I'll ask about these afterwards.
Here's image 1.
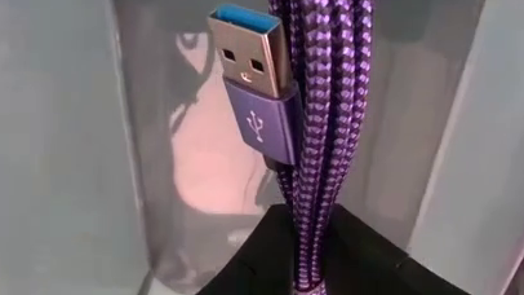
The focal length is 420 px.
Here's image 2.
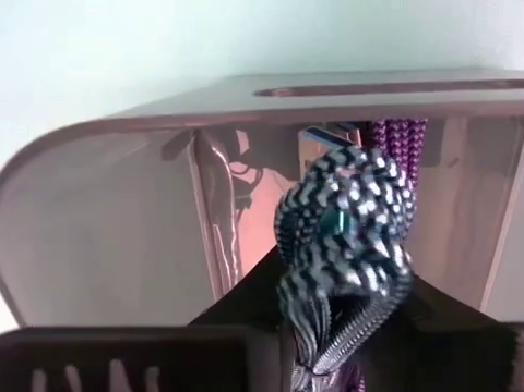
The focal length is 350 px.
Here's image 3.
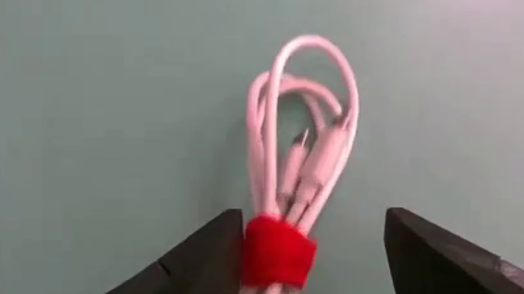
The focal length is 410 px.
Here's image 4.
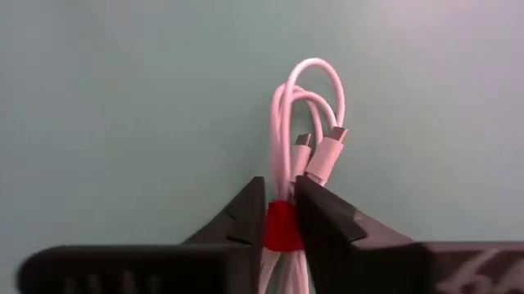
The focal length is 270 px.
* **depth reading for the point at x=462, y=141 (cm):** 12
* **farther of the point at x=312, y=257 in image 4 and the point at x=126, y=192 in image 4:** point at x=126, y=192 in image 4
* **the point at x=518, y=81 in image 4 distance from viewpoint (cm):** 13
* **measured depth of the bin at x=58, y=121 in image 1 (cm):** 16
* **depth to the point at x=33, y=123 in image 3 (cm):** 15
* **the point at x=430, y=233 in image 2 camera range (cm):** 14
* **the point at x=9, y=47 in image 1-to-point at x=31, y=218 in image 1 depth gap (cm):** 4
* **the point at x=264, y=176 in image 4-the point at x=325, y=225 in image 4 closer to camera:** point at x=325, y=225 in image 4
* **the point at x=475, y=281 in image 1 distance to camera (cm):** 19
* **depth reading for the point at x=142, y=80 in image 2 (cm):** 12
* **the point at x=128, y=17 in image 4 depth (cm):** 16
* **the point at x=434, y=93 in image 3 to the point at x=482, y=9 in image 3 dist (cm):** 5
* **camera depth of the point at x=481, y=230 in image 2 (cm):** 14
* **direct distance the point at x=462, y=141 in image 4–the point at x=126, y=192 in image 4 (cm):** 16
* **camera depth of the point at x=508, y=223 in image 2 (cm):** 14
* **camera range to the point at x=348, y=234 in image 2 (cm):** 7
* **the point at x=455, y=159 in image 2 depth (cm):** 13
